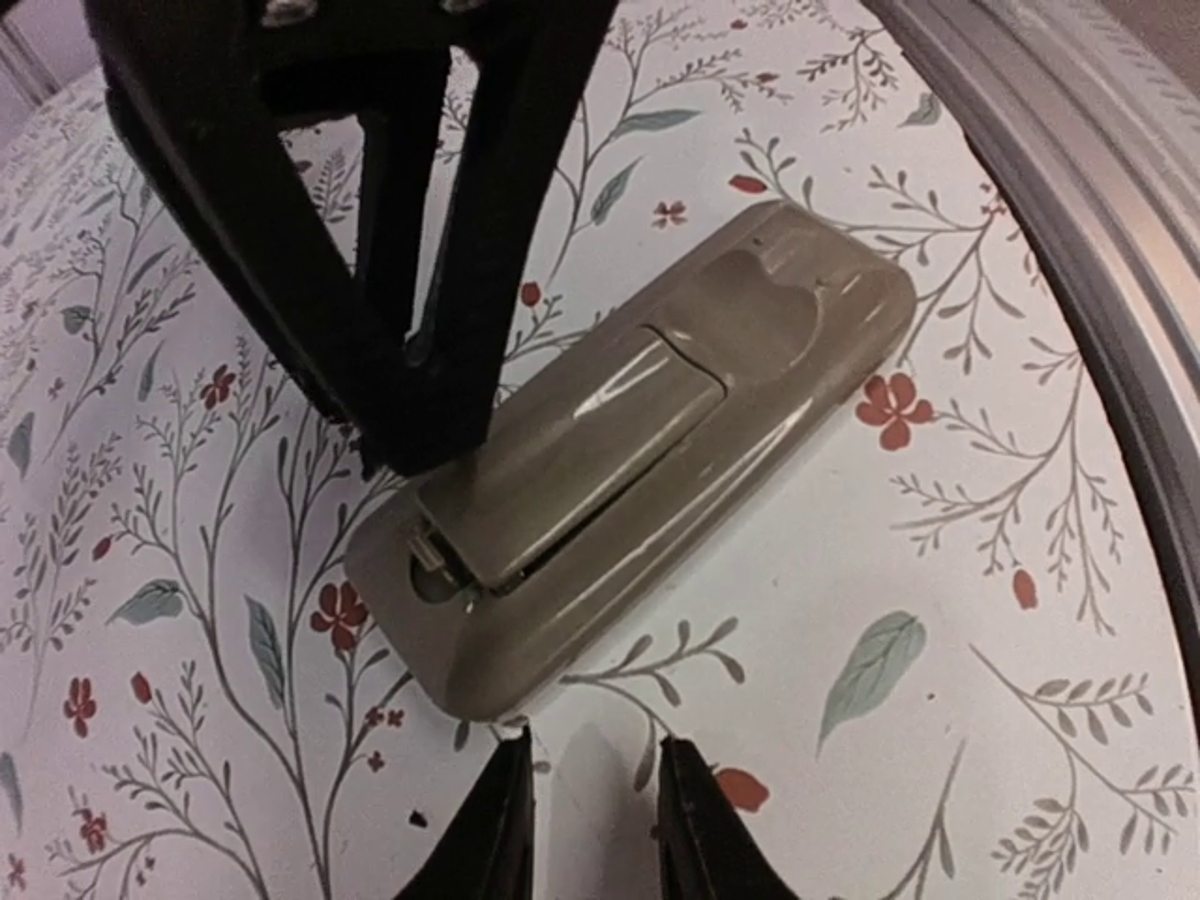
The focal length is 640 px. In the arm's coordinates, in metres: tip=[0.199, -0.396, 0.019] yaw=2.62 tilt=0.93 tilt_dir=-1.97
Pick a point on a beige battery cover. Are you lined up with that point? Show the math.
Beige battery cover: pixel (510, 554)
Spot straight below the gripper: (612, 761)
Gap right in the image ≈ -0.012 m
Gap up in the image ≈ 0.033 m
Image right, in the arm's axes = (cos(yaw), sin(yaw)) = (cos(2.62), sin(2.62)) = (-0.867, 0.498)
Image up, in the arm's axes = (-sin(yaw), cos(yaw)) = (-0.498, -0.867)
Move = gap right * image right + gap up * image up = -0.012 * (-0.867, 0.498) + 0.033 * (-0.498, -0.867) = (-0.006, -0.035) m
Goal = tip + move = (0.199, -0.396) + (-0.006, -0.035) = (0.193, -0.431) m
Length of the move = sqrt((-0.006)^2 + (-0.035)^2) = 0.036 m
Lined up (within 0.02 m)? 0.036 >= 0.02, so no
